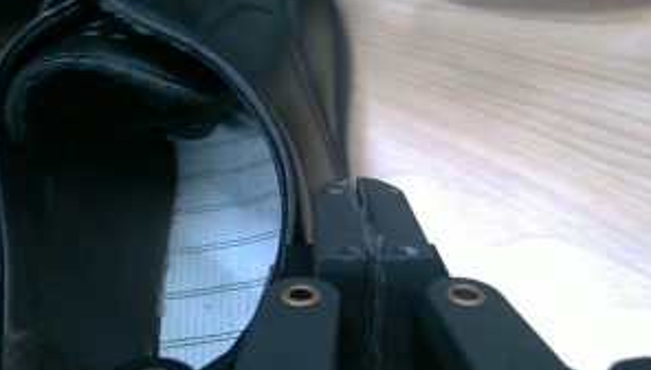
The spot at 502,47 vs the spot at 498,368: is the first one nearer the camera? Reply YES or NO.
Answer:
NO.
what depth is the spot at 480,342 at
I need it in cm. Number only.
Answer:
6.3
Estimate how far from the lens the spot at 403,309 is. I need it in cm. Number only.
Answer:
8.2
